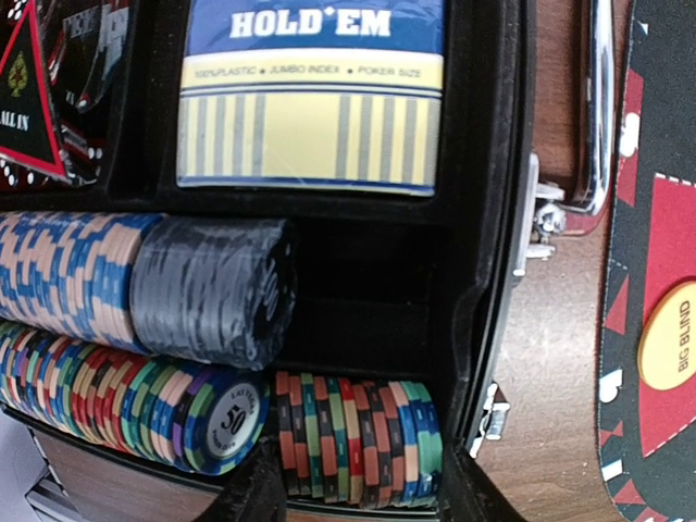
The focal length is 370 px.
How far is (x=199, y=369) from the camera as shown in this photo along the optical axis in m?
0.096

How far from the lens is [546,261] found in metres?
0.110

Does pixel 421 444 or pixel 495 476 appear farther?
pixel 495 476

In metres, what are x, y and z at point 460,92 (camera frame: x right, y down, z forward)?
(0.024, -0.042, 0.077)

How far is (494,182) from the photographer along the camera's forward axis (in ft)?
0.232

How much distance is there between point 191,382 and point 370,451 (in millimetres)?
52

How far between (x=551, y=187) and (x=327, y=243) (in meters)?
0.063

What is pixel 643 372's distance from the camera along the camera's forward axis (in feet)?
0.375

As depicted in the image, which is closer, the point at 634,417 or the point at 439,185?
the point at 439,185

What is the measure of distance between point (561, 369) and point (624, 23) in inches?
5.15

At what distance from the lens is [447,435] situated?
0.285ft

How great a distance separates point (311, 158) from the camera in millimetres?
83

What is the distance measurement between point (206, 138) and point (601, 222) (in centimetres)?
12.4

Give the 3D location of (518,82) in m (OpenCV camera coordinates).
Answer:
(0.034, -0.040, 0.065)

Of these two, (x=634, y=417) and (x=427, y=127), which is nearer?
(x=427, y=127)

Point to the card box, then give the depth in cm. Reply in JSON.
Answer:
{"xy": [310, 98], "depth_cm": 7.9}

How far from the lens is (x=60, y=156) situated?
0.253 feet

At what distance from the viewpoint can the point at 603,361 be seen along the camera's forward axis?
11.7 cm
